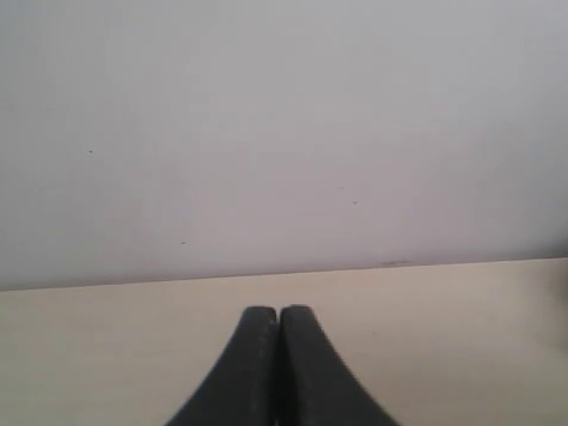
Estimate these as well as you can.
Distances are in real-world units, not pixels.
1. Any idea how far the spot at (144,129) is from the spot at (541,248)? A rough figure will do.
51 cm
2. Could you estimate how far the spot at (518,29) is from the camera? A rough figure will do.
64 cm
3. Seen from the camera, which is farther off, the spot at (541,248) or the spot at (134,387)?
the spot at (541,248)
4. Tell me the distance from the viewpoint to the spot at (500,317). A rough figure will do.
61 cm
